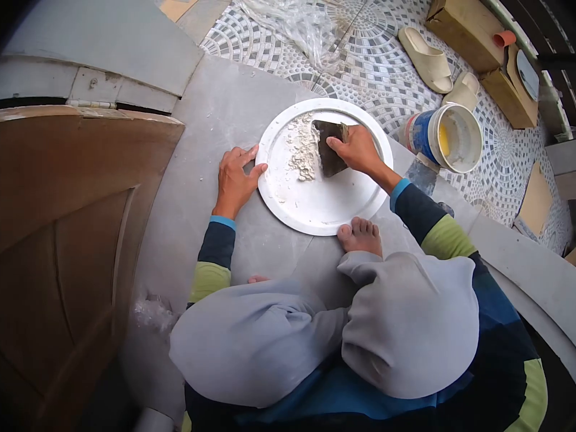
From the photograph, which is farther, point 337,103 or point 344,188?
point 344,188

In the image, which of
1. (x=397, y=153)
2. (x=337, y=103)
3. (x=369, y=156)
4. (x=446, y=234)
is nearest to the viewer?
(x=446, y=234)

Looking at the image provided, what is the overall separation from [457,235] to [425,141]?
293 mm

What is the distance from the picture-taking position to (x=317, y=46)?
1.572 feet

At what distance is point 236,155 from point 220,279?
0.765ft

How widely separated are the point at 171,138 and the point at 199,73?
0.527ft

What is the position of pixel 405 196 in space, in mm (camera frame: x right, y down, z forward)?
(191, -34, 322)

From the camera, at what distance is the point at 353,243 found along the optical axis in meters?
0.49

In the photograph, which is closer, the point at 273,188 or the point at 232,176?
the point at 232,176

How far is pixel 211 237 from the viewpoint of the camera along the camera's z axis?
387 millimetres

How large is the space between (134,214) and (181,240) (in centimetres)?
14.8

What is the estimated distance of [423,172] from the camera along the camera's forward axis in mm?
465

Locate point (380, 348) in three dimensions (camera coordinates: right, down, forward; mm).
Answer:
(67, 97, 130)

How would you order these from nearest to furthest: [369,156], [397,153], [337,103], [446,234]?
[446,234]
[369,156]
[337,103]
[397,153]

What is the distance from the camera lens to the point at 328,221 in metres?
0.50

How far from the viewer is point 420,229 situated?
313 mm

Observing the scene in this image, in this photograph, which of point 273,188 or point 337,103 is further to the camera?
point 273,188

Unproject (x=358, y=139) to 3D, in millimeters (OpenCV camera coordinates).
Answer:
(123, -136, 357)

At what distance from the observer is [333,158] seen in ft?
1.39

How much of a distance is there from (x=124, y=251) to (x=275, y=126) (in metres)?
0.46

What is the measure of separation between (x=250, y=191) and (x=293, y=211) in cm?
11.9

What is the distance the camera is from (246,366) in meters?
0.16

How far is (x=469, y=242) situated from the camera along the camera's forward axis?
254 millimetres
